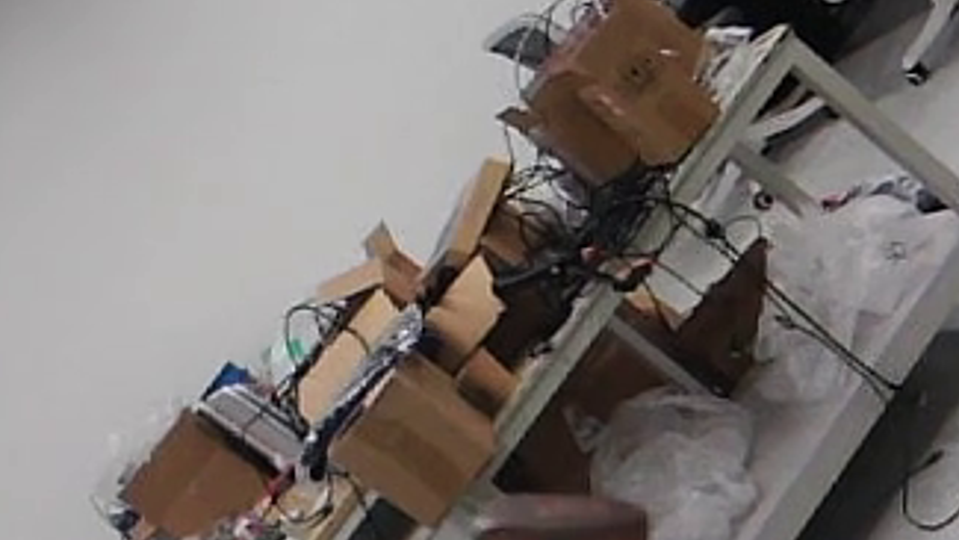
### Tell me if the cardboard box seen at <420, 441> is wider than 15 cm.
Yes

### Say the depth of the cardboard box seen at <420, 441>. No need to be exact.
241 cm.

